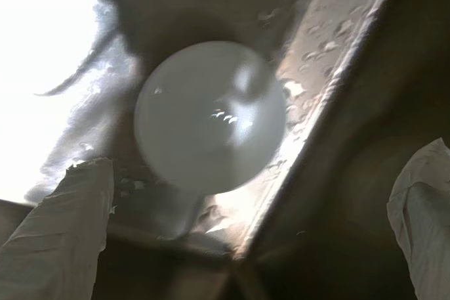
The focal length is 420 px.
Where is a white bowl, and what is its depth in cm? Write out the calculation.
Position in the image: (210, 102)
Endpoints: (145, 161), (274, 75)
Apparent span = √((274 − 145)² + (161 − 75)²) = 155 px
True span ≈ 13.4 cm
Depth = focal length × true span ÷ apparent span = 420 × 13.4 ÷ 155 = 36.3 cm
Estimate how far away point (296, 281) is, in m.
0.378
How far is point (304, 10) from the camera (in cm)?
34.4
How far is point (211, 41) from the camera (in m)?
0.340
